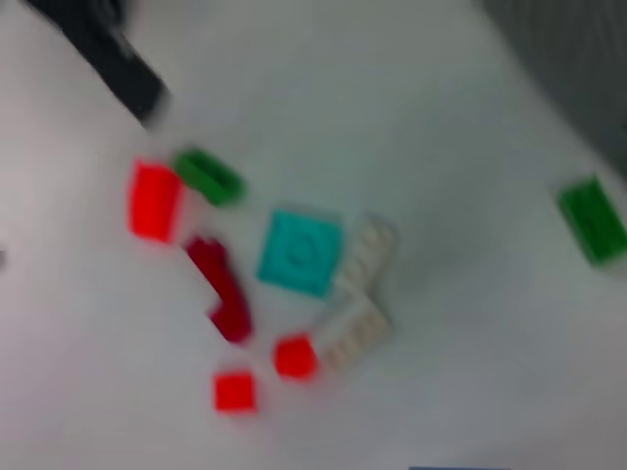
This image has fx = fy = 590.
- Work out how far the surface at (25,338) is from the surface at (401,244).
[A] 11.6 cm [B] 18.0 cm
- [B]
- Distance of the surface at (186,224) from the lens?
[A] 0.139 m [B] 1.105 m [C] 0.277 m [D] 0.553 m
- [C]
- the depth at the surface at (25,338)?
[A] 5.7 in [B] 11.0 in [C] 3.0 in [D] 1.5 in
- [B]
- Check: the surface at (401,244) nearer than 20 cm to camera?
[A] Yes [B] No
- [B]
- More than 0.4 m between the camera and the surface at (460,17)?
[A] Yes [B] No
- [B]
